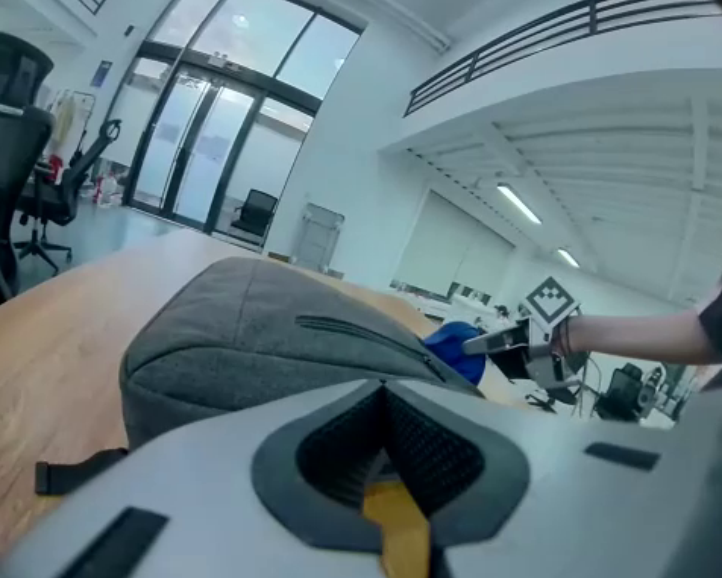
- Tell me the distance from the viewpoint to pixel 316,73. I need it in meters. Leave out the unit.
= 2.99
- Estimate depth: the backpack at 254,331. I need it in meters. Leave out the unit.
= 0.16
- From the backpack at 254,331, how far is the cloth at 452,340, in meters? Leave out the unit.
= 0.32
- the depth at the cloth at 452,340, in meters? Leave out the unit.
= 0.38
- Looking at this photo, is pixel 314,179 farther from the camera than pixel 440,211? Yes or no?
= no
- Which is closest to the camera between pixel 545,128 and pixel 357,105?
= pixel 545,128
